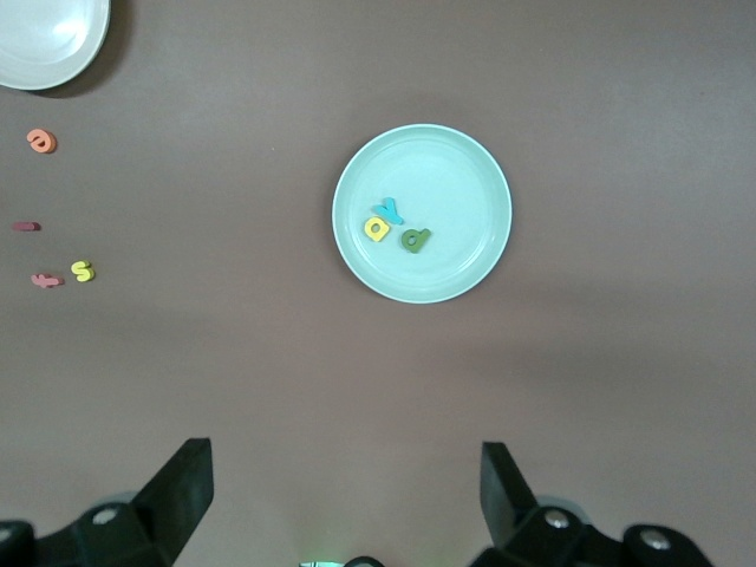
What's the distance from the claw tips to the blue plate located at [444, 182], in metres? Answer in JSON. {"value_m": 0.40}
